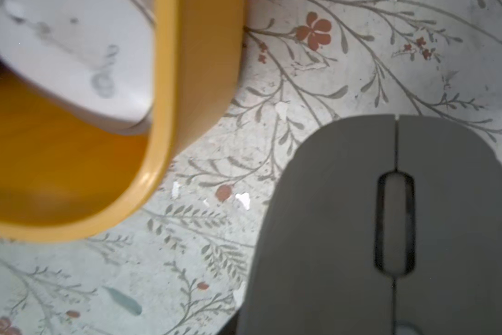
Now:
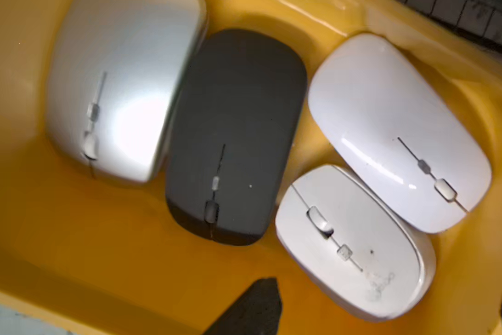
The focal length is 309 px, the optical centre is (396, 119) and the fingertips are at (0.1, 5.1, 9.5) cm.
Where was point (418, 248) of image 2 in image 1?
[145, 5]
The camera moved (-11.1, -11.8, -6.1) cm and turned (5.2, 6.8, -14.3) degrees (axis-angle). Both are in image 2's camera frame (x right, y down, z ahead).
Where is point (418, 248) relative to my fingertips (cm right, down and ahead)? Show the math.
Same point in image 1: (145, 5)
Lens distortion: small
Without the rotation = (145, 5) rotated by (-5.2, -6.8, 14.3) degrees = (127, -40)
Parallax in x = 127 − 418 = -291 px
Pixels from centre = 127 − 396 = -269 px
Depth = (focal length × move right − pixels from centre × move ahead) ÷ parallax = (309 × (-11.1) − (-269) × (-6.1)) ÷ (-291) = (-3429.9 − 1640.9) ÷ (-291) = -5070.8 ÷ (-291) = 17.4 cm
Right of the camera ≈ 1.2 cm
Down from the camera ≈ 6.8 cm
Offset = (right, down, depth) − fingertips = (1.2, 6.8, 17.4) − (0.1, 5.1, 9.5) = (1.1, 1.7, 7.9) cm
Between the fingers? no
